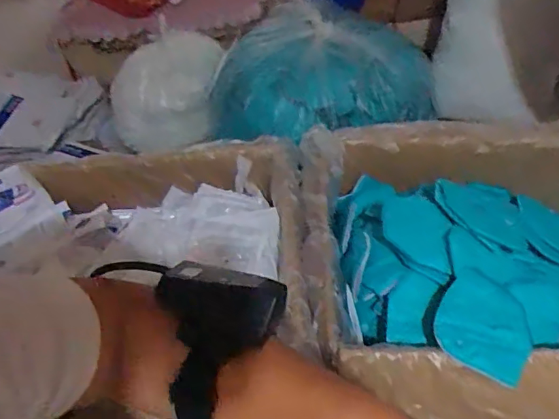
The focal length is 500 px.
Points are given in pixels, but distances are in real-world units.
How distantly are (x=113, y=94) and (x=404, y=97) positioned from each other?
3.236ft

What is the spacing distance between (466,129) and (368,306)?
0.407m

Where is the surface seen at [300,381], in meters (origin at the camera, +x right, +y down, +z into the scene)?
(0.012, 0.095, 0.279)

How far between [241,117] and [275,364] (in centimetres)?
138.2

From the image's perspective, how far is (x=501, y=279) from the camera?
2.180 ft

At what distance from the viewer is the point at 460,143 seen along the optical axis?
87.0cm

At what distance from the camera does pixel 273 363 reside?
28.3 centimetres

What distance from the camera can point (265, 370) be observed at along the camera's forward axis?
28.2cm

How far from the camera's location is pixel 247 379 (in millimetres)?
283

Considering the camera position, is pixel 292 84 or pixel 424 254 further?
pixel 292 84

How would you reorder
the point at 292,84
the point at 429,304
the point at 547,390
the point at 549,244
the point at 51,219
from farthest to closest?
the point at 292,84
the point at 51,219
the point at 549,244
the point at 429,304
the point at 547,390

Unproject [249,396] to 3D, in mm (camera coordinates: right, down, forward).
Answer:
(-16, 104, 281)

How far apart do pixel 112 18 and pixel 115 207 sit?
109.3 centimetres

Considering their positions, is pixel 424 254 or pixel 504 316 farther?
pixel 424 254

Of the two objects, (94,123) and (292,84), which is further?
(94,123)

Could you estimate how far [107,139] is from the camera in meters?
1.680

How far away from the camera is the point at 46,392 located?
10.19 inches

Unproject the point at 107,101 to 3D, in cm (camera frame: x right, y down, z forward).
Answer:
(-60.6, -38.1, 177.1)

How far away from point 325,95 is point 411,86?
394 mm

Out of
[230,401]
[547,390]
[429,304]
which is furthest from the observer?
[429,304]

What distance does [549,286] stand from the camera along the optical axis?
679mm

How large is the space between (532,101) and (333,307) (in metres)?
1.539

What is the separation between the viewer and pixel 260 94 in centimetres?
155.5
